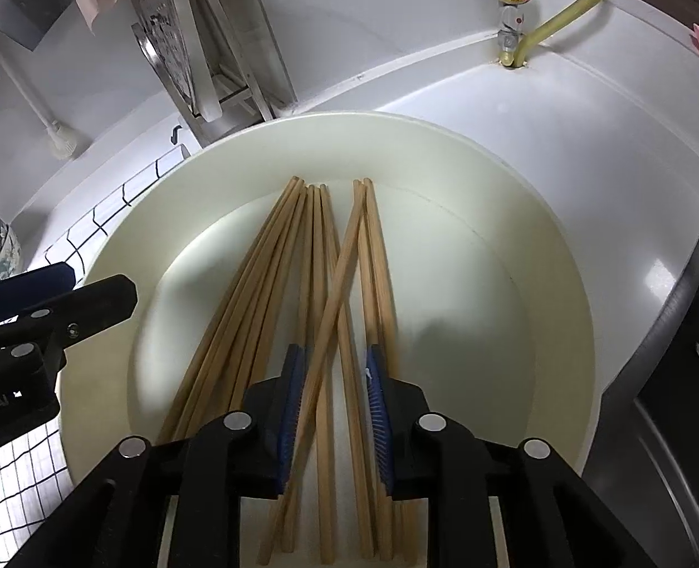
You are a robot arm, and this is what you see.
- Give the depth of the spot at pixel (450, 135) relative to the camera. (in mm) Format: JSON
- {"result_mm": 175}
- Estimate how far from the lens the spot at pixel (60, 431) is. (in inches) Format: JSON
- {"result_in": 4.9}
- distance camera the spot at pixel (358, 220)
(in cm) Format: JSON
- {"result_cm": 21.9}
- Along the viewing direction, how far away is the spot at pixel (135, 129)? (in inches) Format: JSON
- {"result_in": 16.1}
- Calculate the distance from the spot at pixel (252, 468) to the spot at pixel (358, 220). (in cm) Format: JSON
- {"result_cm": 17.5}
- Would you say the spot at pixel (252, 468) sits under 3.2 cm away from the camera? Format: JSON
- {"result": false}
